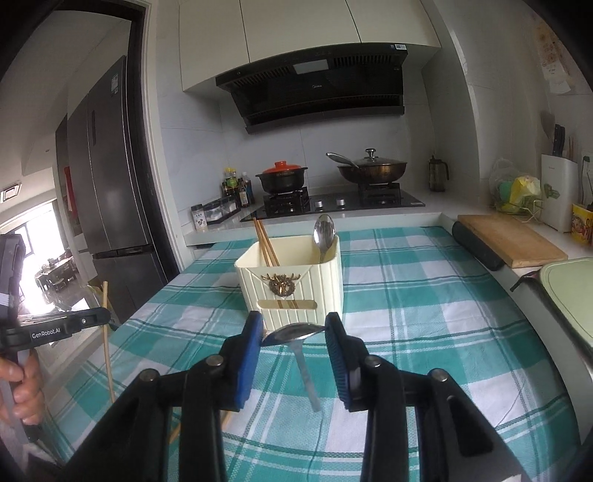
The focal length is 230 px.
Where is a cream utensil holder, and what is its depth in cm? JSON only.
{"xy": [311, 287], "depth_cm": 32.4}
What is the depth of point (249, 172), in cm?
133.3
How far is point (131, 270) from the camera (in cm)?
105.4
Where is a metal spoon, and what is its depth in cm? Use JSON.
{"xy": [291, 335], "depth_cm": 11.2}
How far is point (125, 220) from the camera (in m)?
0.915
